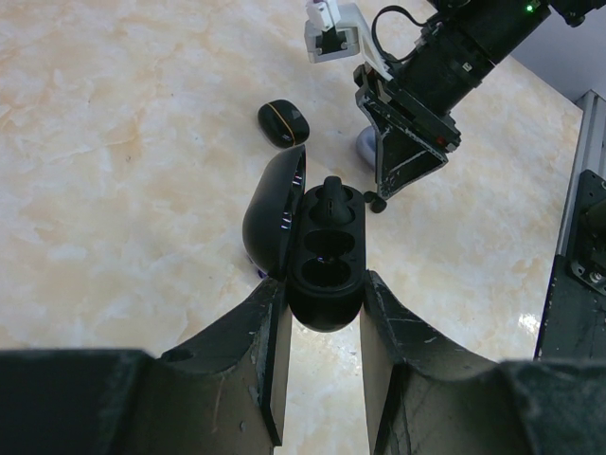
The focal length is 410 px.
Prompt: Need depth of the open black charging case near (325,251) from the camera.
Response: 13.3 cm.

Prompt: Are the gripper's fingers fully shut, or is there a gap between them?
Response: The fingers are partly open, with a gap between them.

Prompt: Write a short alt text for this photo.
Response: A robot gripper at a small open black case on a pale marbled table, with another robotic arm reaching in from the upper right.

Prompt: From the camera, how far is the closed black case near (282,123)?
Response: 41.2 cm.

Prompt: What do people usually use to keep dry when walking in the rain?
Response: An umbrella or a raincoat

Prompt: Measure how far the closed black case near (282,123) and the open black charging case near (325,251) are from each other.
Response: 30.2 cm.

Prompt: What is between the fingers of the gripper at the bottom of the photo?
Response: A small, glossy black case with its lid open is between the fingers.

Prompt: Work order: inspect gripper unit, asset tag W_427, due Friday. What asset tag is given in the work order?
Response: W_427

